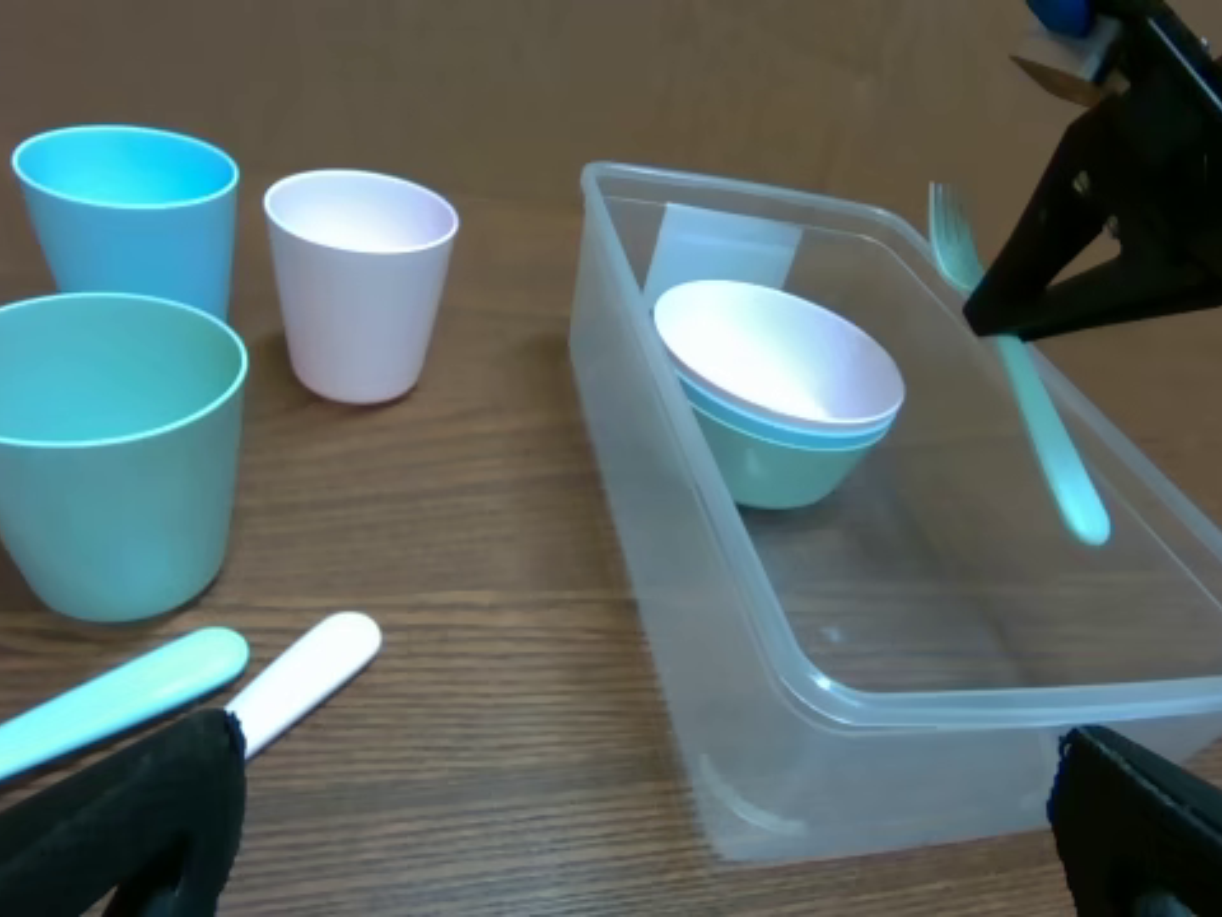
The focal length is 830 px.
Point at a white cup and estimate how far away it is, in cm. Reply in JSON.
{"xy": [360, 227], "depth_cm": 37.1}
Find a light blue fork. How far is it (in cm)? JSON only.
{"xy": [1073, 487], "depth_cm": 30.1}
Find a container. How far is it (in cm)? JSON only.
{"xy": [897, 627], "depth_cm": 35.1}
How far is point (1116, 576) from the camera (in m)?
0.306
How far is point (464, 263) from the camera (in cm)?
50.4
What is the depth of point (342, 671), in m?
0.263
